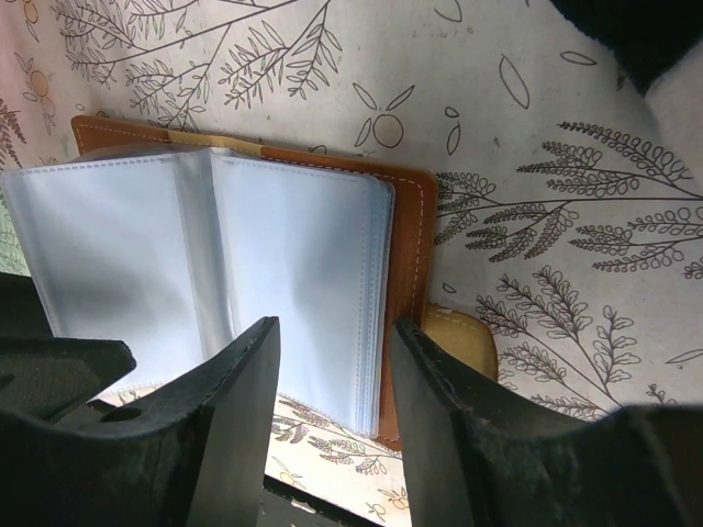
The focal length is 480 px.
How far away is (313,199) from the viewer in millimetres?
143

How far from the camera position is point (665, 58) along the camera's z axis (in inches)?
2.86

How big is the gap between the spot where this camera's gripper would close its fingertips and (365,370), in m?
0.020

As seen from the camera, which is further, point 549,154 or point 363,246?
point 363,246

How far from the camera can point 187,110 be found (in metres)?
0.167

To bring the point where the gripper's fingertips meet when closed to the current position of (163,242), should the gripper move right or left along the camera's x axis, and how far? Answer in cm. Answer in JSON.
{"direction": "left", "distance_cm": 6.0}

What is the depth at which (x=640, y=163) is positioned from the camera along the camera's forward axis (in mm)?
105

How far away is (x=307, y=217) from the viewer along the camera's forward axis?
14.7 cm

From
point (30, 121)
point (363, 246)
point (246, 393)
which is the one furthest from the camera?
point (30, 121)

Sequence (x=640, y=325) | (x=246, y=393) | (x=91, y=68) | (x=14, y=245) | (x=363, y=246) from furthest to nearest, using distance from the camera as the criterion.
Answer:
(x=14, y=245) → (x=91, y=68) → (x=363, y=246) → (x=640, y=325) → (x=246, y=393)

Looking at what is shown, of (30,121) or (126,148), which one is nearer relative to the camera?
(126,148)

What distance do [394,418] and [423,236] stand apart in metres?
0.070

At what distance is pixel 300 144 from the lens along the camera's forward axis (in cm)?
14.8

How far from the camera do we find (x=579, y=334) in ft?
0.416

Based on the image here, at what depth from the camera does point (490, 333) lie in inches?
5.53

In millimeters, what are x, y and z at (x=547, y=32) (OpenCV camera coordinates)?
(42, -50, 104)

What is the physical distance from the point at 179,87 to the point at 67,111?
7.6 cm

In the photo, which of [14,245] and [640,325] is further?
[14,245]

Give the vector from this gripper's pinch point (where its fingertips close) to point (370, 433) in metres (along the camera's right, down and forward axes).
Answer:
(0.012, 0.040, 0.019)

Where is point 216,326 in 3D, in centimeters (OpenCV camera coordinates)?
(-5.3, 2.5, 18.5)

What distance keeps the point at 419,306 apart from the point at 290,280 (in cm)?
4.4

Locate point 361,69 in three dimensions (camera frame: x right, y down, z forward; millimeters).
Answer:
(3, -52, 128)

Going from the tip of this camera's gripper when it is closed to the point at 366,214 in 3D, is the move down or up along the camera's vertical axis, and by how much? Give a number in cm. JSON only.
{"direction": "up", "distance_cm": 3.4}

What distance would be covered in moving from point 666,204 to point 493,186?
1.48 inches

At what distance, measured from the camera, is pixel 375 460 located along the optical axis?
0.627ft

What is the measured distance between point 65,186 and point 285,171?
72mm

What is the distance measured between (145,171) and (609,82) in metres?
0.133
